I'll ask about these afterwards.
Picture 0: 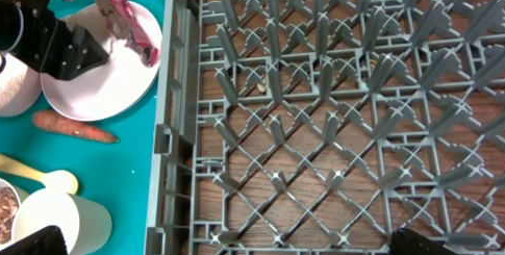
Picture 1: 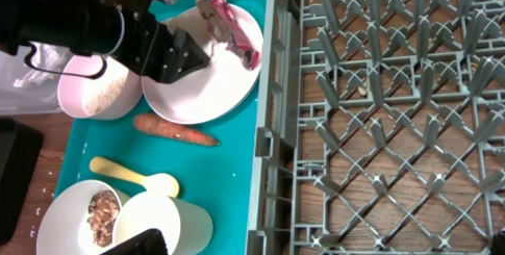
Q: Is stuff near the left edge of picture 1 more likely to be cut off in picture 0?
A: Yes
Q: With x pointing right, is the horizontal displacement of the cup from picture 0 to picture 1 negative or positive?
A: Positive
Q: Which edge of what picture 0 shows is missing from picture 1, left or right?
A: Right
